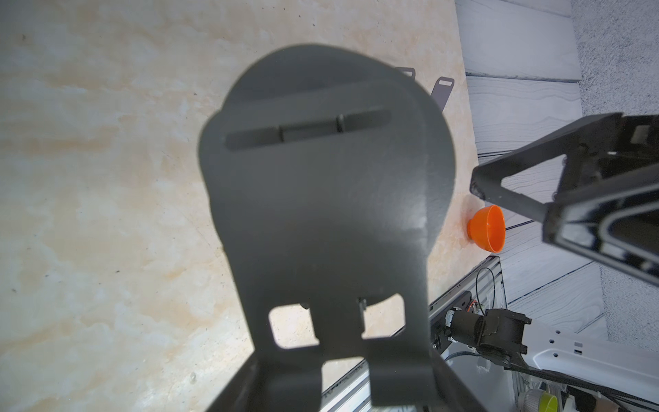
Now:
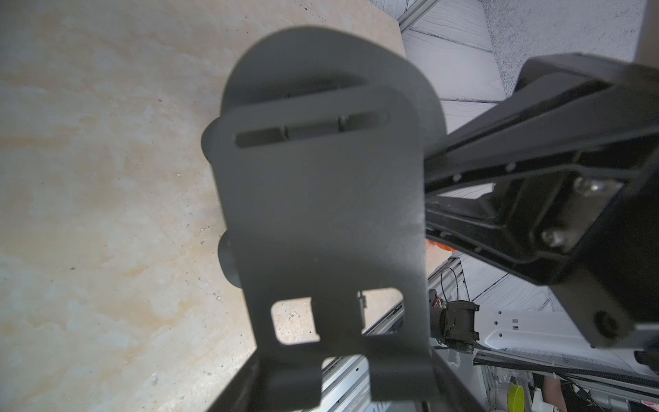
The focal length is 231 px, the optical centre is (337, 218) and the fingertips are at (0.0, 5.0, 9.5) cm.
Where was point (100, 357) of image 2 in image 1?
[144, 355]
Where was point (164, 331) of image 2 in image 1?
[201, 332]
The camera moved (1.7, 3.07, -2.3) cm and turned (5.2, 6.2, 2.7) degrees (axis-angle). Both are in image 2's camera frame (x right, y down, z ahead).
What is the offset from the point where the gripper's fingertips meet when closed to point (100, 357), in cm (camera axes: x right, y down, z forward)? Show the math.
Match in image 1: (144, 355)
Lens distortion: small
With the camera's turn undone = (144, 355) rotated by (-5.2, -6.2, -2.7) degrees = (90, 414)
Disparity in y = 414 − 357 = 57 px
Pixels from centre = 414 − 218 = 196 px
Depth = (focal length × move down − pixels from centre × move ahead) ÷ disparity = (231 × 3.07 − 196 × (-2.3)) ÷ 57 = (709.17 − (-450.8)) ÷ 57 = 1159.97 ÷ 57 = 20.4 cm
Right of the camera ≈ -21.1 cm
Down from the camera ≈ 11.5 cm
From the fingertips = (right, down, depth) − fingertips = (-21.1, 11.5, 20.4) − (0.0, 5.0, 9.5) = (-21.1, 6.5, 10.9) cm
Between the fingers? no
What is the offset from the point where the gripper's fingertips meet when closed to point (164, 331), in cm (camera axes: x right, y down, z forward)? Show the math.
Match in image 1: (201, 332)
Lens distortion: small
With the camera's turn undone = (201, 332) rotated by (-5.2, -6.2, -2.7) degrees = (163, 377)
Disparity in y = 377 − 331 = 46 px
Pixels from centre = 377 − 218 = 159 px
Depth = (focal length × move down − pixels from centre × move ahead) ÷ disparity = (231 × 3.07 − 159 × (-2.3)) ÷ 46 = (709.17 − (-365.7)) ÷ 46 = 1074.87 ÷ 46 = 23.4 cm
Right of the camera ≈ -17.6 cm
Down from the camera ≈ 10.8 cm
From the fingertips = (right, down, depth) − fingertips = (-17.6, 10.8, 23.4) − (0.0, 5.0, 9.5) = (-17.6, 5.8, 13.9) cm
Between the fingers? no
